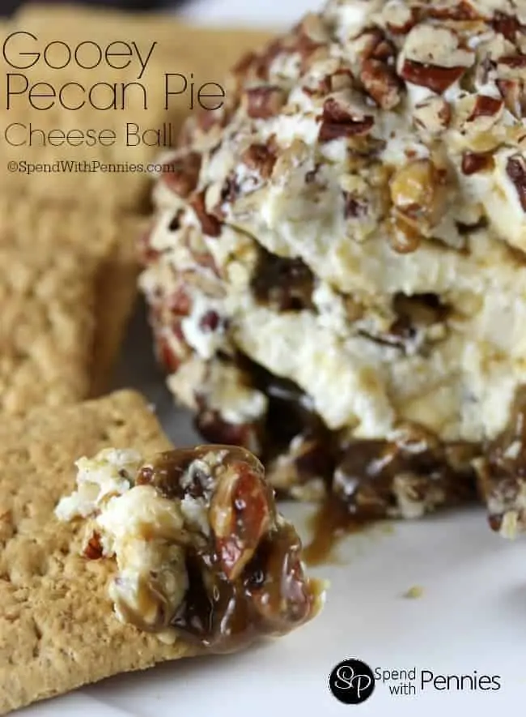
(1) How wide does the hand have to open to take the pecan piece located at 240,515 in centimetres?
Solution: Approximately 1.2 centimeters
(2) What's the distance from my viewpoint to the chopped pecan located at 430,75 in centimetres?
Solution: Approximately 35.0 centimeters
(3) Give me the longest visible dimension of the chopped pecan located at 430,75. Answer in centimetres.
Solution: Approximately 1.3 centimeters
